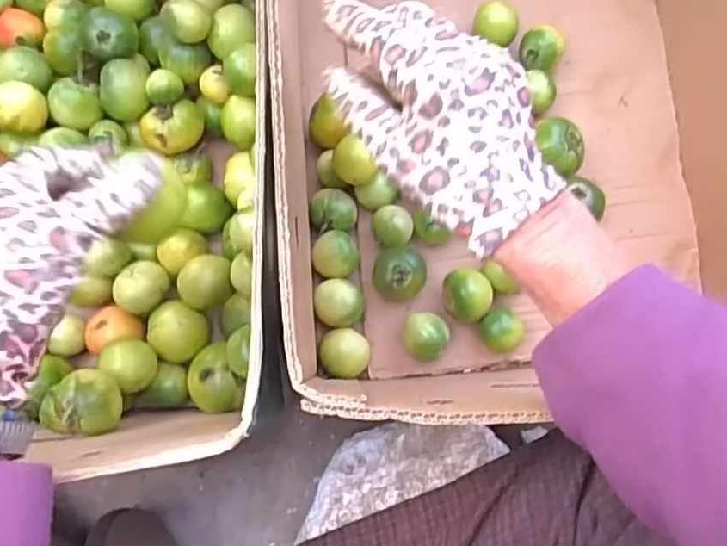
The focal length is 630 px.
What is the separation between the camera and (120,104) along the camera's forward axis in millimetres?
487

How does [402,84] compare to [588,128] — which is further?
[588,128]

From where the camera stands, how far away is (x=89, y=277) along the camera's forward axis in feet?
1.587

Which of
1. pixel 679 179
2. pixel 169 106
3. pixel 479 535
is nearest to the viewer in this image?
pixel 479 535

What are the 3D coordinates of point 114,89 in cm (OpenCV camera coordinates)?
(-18.7, -13.8, 48.3)

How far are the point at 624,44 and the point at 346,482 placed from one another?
1.492 feet

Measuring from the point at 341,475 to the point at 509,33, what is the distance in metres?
0.389

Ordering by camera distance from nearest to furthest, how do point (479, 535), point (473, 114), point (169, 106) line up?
point (473, 114)
point (479, 535)
point (169, 106)

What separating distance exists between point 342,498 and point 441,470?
0.074 meters

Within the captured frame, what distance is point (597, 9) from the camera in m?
0.561

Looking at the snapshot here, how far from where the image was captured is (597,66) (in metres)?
0.560

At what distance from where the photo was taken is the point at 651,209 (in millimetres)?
538

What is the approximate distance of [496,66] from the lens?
11.00 inches

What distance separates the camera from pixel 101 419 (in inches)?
16.50

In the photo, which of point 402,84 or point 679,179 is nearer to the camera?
point 402,84

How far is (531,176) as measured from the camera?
0.286m

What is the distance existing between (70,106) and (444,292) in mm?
319

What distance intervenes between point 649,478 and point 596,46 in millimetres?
423

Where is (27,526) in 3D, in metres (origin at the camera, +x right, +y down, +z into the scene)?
(-0.142, 0.108, 0.275)

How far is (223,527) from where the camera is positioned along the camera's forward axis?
0.513 meters

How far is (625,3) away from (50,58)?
19.54 inches

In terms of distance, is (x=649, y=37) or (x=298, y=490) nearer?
(x=298, y=490)

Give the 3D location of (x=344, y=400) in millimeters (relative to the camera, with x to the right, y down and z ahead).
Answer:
(-9, 62, 309)
